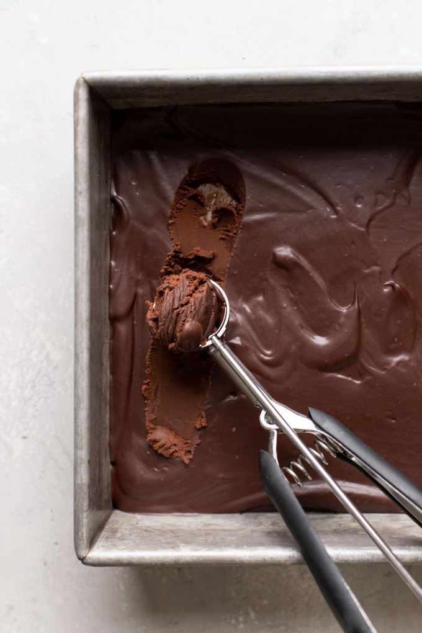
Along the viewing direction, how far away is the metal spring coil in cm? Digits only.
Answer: 36.8
